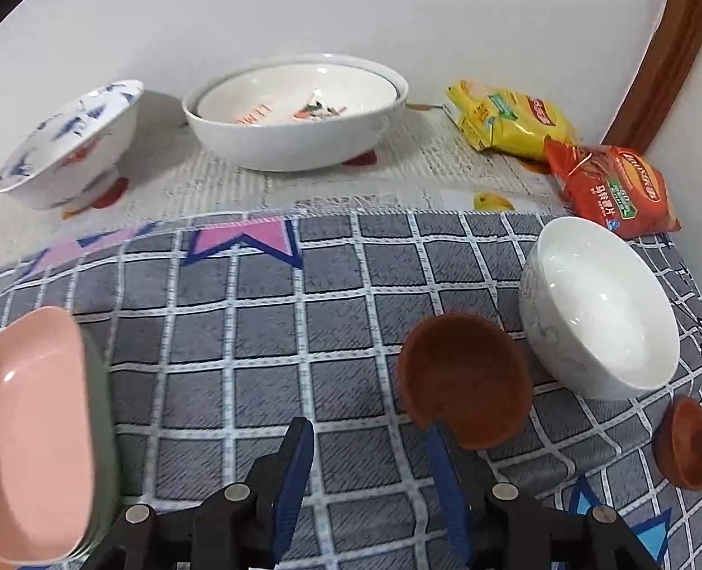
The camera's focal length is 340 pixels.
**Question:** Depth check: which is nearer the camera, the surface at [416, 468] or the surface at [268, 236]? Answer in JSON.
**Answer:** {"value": "surface at [416, 468]"}

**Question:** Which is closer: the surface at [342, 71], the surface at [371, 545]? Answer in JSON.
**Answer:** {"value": "surface at [371, 545]"}

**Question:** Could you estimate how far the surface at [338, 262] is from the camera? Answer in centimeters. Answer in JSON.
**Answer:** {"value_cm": 22.1}

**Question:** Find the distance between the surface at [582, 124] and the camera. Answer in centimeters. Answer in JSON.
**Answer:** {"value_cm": 43.8}

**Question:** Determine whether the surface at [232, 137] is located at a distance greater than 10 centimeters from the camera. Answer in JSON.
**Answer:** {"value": true}

